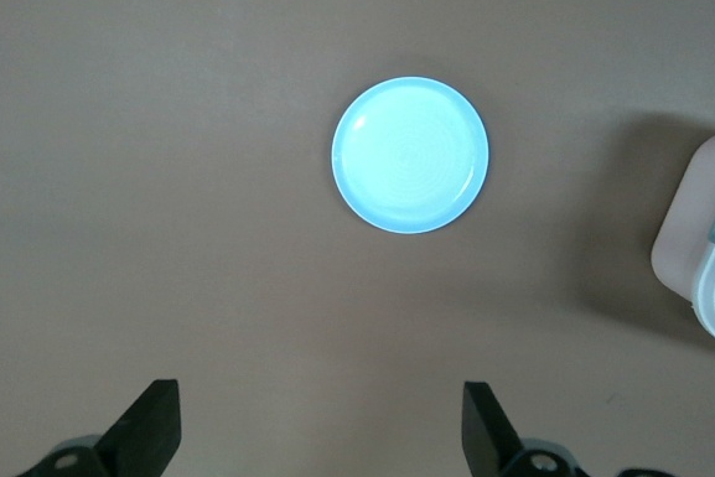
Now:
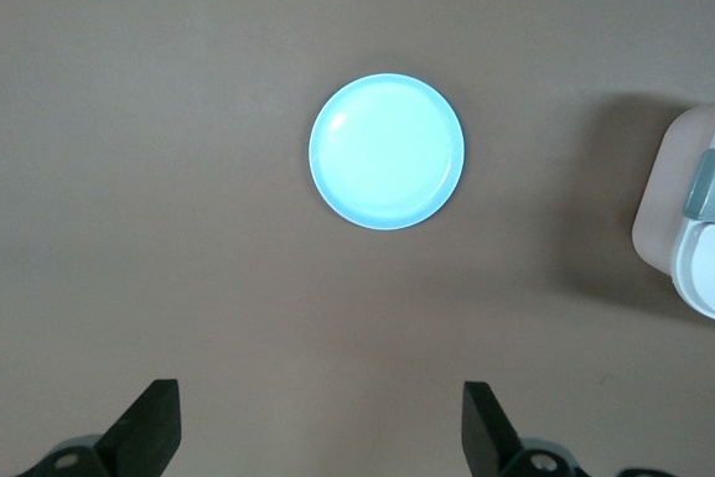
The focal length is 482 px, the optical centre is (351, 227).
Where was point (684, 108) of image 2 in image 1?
[714, 131]
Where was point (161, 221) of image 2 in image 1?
[178, 209]
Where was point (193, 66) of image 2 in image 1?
[222, 56]
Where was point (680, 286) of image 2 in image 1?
[701, 313]
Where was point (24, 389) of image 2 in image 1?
[30, 367]
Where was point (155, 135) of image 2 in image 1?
[178, 123]
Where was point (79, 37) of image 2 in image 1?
[110, 20]
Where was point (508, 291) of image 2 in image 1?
[521, 304]
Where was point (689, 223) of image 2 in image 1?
[714, 249]
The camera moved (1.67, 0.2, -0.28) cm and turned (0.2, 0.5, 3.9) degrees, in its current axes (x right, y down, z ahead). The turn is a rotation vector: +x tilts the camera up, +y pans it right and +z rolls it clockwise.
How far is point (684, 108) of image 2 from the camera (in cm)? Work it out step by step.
In image 1: (714, 131)
Lens distortion: small
Without the rotation = (714, 131) rotated by (-0.2, -0.5, -3.9) degrees = (700, 109)
Disparity in x = 700 - 684 = 16 px
Pixels from centre = 700 - 351 = 349 px
Depth = (focal length * move right - pixels from centre * move ahead) / disparity = (482 * 1.67 - 349 * (-0.28)) / 16 = (804.94 - (-97.72)) / 16 = 902.66 / 16 = 56.4 cm
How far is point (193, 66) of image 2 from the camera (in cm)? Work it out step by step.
In image 1: (222, 56)
Lens distortion: small
Without the rotation = (222, 56) rotated by (-0.2, -0.5, -3.9) degrees = (206, 67)
Disparity in x = 206 - 193 = 13 px
Pixels from centre = 206 - 351 = -145 px
Depth = (focal length * move right - pixels from centre * move ahead) / disparity = (482 * 1.67 - (-145) * (-0.28)) / 13 = (804.94 - 40.6) / 13 = 764.34 / 13 = 58.8 cm
